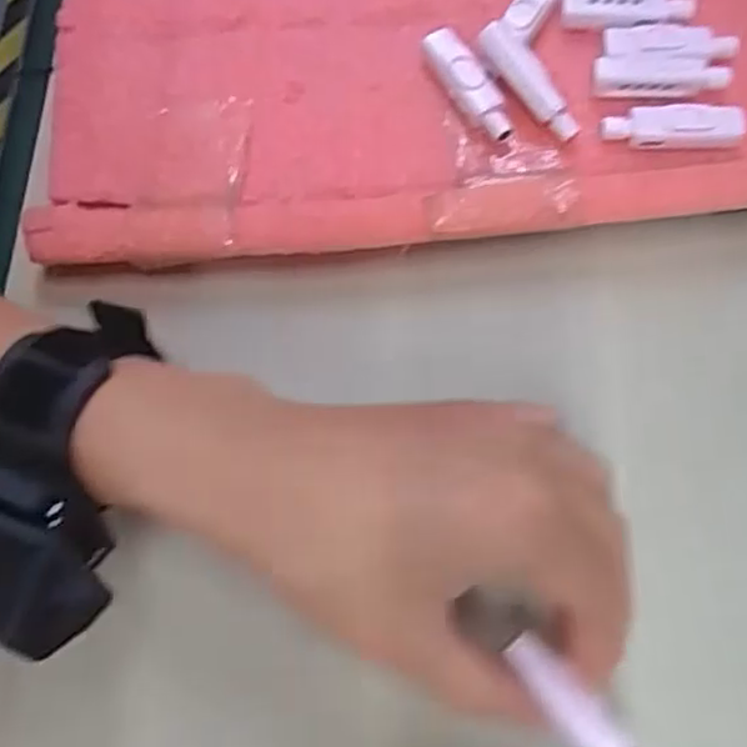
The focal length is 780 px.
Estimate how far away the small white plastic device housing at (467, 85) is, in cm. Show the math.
Edges: (430, 32), (506, 142)
Real size ≈ 5.7 cm
Size in pixels = √((506 - 430)² + (142 - 32)²) = 134 px
Depth = focal length × real size / size in pixels = 780 × 5.7 / 134 = 33.2 cm
